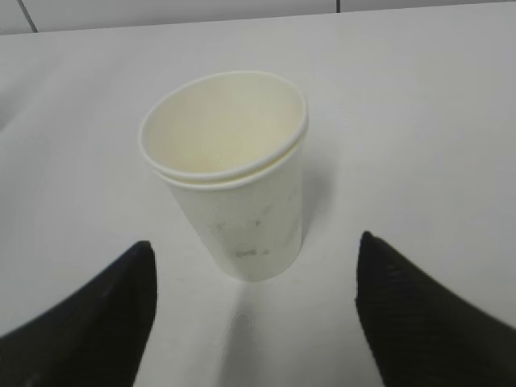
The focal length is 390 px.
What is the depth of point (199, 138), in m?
0.20
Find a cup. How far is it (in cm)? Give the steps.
Location: (222, 137)
Opposite edges: (216, 261), (226, 72)
Apparent size = sqrt((226 - 216)**2 + (261 - 72)**2) = 189 px
Real size ~ 9.5 cm
Distance from the camera = focal length * real size / apparent size = 390 * 9.5 / 189 = 19.6 cm
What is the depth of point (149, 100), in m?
0.36
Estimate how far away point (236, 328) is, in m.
0.19
